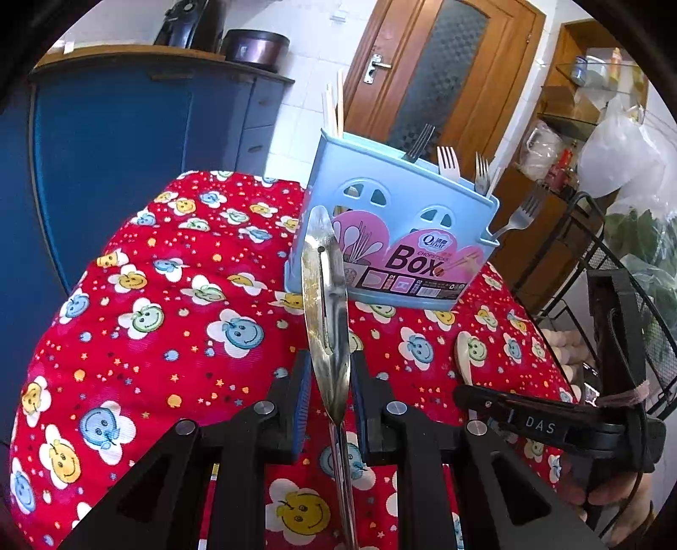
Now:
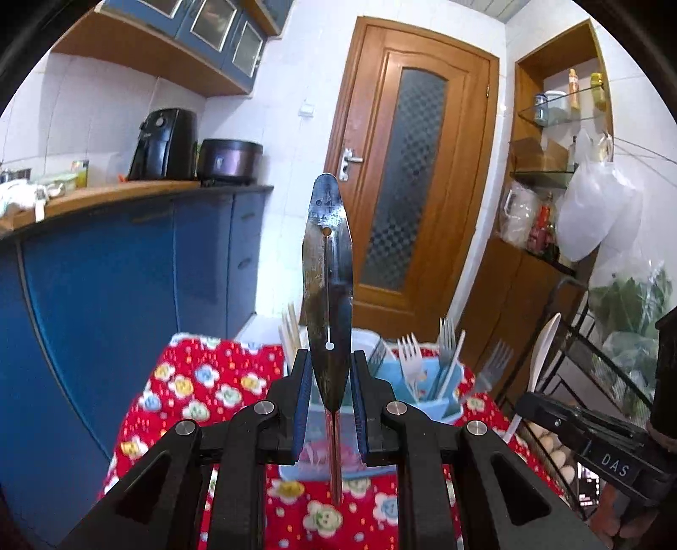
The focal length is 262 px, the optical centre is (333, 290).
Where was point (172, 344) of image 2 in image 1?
[178, 178]
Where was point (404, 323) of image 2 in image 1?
hidden
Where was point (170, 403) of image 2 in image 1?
[166, 219]
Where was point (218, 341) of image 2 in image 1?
[230, 173]
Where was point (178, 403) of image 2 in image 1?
[176, 219]
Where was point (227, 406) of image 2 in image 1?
[231, 224]
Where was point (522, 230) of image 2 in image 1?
[542, 167]
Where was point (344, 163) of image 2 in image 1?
[371, 67]
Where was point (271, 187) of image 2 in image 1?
[292, 81]
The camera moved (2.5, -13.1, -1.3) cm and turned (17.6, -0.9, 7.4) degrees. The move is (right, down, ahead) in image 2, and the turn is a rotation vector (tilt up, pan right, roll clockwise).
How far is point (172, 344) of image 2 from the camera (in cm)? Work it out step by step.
In image 1: (178, 178)
Lens distortion: too large to triangulate
Estimated depth ≈ 39.4 cm
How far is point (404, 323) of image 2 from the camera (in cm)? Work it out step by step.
In image 1: hidden, so can't triangulate
Estimated depth ≈ 152.6 cm
